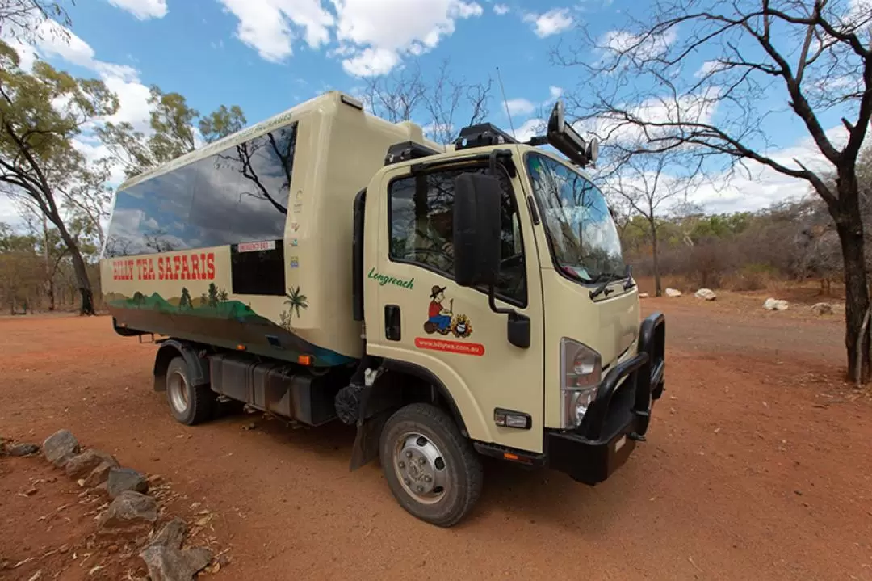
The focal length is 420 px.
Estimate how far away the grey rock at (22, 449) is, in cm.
428.1
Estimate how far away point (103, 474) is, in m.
3.58
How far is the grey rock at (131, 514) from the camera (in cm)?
287.3
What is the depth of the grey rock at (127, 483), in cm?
343.2
